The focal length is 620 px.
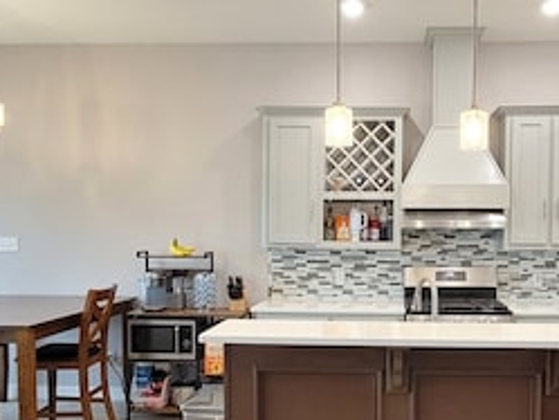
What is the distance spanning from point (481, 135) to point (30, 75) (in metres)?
4.33

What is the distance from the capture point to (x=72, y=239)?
544 centimetres

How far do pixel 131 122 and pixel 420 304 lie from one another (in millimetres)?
2775

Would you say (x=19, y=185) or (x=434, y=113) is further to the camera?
(x=19, y=185)

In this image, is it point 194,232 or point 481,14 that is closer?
point 481,14

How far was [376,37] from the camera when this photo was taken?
4763mm

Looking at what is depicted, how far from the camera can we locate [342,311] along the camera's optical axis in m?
4.54

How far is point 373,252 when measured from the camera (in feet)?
15.9

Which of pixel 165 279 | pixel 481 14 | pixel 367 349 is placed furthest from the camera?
pixel 165 279

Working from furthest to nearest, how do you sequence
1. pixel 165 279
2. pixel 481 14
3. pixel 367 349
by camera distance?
pixel 165 279 > pixel 481 14 > pixel 367 349

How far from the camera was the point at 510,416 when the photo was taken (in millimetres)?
2217

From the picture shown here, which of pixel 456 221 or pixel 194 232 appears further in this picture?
pixel 194 232

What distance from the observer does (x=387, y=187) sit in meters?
4.58

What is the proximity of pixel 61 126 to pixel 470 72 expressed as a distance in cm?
332

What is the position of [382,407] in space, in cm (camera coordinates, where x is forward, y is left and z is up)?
(230, -41, -77)

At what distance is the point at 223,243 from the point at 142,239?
679 mm

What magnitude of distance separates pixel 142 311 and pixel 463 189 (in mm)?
2575

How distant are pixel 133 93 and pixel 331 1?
6.52 ft

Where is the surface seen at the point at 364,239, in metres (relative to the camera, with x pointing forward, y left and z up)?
(4.63, -0.67, -0.23)

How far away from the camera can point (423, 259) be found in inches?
187

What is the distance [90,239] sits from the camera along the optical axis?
5.41m

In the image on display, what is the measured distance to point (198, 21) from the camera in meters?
4.69

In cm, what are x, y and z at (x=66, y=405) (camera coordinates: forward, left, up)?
(509, 163, -155)
